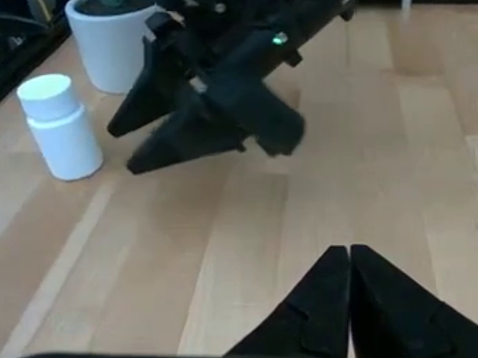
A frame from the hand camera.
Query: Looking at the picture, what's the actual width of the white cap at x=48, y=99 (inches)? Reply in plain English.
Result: Roughly 1.3 inches.
